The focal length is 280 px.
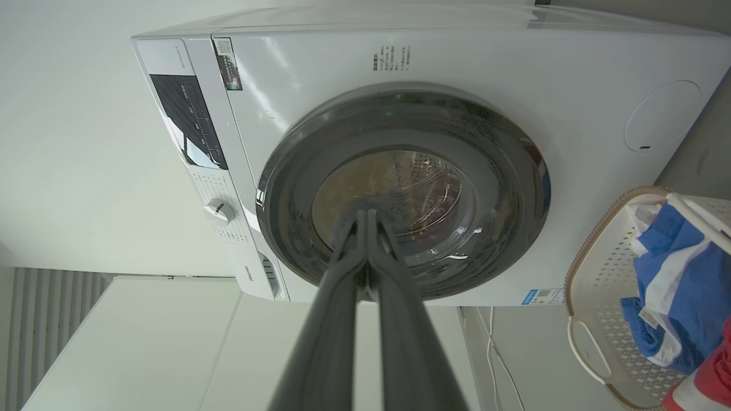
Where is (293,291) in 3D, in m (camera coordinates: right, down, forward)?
(-0.170, 0.220, 0.677)

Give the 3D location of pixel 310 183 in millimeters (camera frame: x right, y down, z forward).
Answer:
(-86, -28, 452)

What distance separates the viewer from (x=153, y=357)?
4.098ft

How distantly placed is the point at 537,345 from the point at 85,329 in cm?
201.5

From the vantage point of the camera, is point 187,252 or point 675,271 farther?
point 187,252

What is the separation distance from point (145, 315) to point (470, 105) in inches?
70.86

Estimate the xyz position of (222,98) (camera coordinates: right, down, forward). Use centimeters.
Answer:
(-20.3, -14.6, 40.1)

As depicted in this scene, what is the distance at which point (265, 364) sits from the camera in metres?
1.24

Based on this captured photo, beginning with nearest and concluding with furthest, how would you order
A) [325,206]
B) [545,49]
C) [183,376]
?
[545,49], [325,206], [183,376]

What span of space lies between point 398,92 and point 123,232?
5.660 feet

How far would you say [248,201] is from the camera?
0.52 meters

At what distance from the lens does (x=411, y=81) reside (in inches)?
14.70

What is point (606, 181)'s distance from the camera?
1.543ft

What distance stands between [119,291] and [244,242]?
151.5 centimetres

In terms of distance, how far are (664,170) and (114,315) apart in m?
2.15

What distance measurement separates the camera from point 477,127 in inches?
14.34

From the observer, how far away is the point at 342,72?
1.214 ft

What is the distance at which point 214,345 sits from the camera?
1303mm

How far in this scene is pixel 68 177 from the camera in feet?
3.98

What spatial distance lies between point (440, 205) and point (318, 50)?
0.35 metres

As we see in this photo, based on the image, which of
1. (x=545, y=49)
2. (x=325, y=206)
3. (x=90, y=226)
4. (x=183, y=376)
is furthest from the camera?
(x=90, y=226)

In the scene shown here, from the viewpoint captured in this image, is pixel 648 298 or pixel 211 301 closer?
pixel 648 298

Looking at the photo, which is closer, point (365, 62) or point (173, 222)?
point (365, 62)
